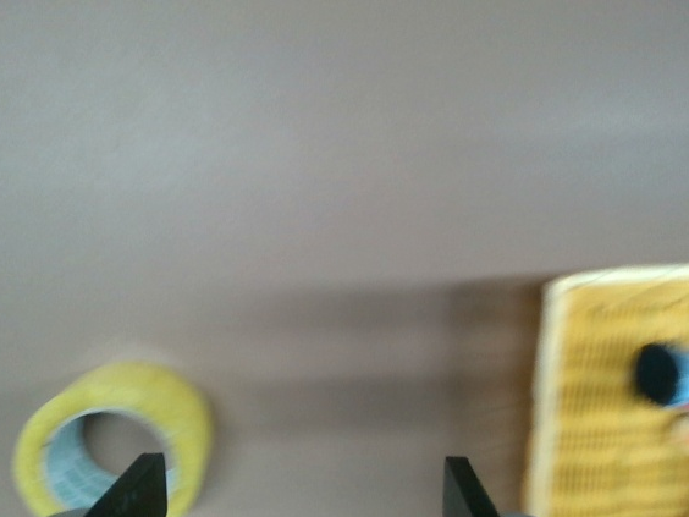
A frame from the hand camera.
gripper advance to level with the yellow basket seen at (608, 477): 0.201 m.
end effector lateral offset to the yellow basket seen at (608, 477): 0.229 m to the right.
